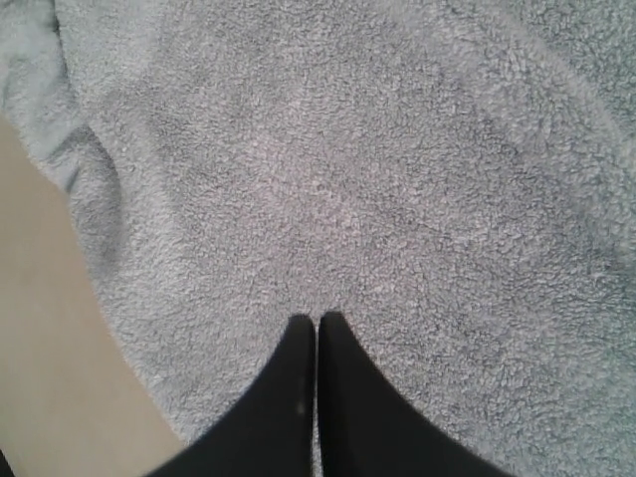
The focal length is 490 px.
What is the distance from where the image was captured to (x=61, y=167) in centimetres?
31.5

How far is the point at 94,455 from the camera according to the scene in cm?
30.9

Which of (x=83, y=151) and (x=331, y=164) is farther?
(x=83, y=151)

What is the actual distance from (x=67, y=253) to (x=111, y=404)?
98mm

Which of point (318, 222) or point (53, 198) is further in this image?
point (53, 198)

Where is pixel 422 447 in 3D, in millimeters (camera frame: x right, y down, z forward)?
(14, 28, 67)

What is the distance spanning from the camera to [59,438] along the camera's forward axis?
0.322m

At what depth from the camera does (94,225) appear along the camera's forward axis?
30.3 centimetres

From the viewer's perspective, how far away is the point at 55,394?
0.323 m

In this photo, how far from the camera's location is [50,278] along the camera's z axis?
0.323 m

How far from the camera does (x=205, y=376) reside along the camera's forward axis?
26.6cm

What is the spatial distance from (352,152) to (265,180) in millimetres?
49

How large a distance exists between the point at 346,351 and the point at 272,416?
0.086ft

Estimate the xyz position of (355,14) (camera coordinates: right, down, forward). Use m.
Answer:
(0.017, -0.100, 0.218)

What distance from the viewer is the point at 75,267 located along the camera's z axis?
31.3cm

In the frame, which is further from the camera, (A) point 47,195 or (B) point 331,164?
(A) point 47,195

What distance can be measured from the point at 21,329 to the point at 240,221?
193mm
